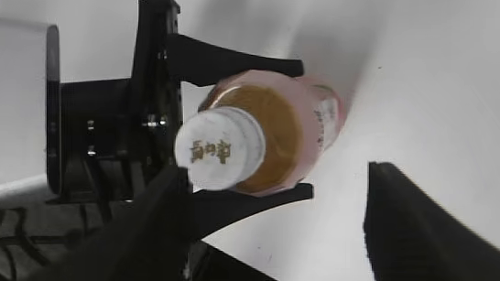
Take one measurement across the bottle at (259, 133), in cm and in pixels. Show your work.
Physical size ≈ 6.1 cm
Edge pixels: (210, 92), (307, 173)
Size in pixels = √((307 - 210)² + (173 - 92)²) = 126 px
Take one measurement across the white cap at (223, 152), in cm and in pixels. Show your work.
Physical size ≈ 2.9 cm
Edge pixels: (197, 114), (243, 180)
Size in pixels = √((243 - 197)² + (180 - 114)²) = 80 px
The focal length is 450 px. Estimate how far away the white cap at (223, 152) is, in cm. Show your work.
Depth = focal length · physical size / size in pixels = 450 · 2.9 / 80 = 16.3 cm
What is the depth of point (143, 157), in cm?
22.3
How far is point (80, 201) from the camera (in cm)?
23.4
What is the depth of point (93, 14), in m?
0.41
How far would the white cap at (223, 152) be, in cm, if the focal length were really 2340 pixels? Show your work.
Depth = focal length · physical size / size in pixels = 2340 · 2.9 / 80 = 84.8 cm
